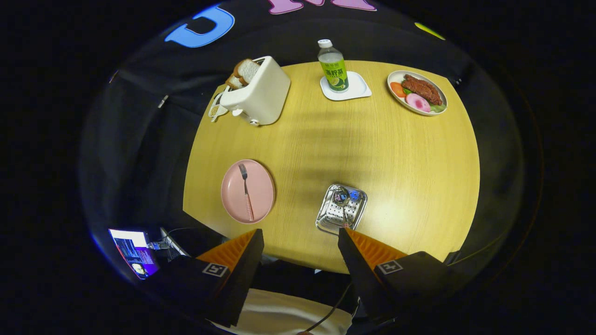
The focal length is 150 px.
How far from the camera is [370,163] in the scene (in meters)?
0.34

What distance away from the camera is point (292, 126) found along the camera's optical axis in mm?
433

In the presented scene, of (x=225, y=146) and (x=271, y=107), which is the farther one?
(x=225, y=146)

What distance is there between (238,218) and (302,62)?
75.8 centimetres

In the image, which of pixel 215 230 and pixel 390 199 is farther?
pixel 215 230

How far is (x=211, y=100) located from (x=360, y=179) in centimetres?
88.7

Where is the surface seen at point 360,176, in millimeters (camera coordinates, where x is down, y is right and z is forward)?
(8, 137, 343)

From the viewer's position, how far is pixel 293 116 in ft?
1.44

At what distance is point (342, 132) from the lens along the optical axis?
0.38 meters

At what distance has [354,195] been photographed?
32.4cm

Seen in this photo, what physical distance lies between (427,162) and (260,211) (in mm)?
477

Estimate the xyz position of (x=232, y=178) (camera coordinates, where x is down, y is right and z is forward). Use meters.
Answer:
(0.017, -0.224, 0.457)

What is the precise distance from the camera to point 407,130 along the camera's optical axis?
1.039ft

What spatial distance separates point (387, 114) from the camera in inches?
13.46

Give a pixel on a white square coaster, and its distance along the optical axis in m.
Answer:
(358, 88), 0.369 m

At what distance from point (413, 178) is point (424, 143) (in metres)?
0.12

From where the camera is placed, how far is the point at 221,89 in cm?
65.9

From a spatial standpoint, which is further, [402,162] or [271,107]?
[271,107]
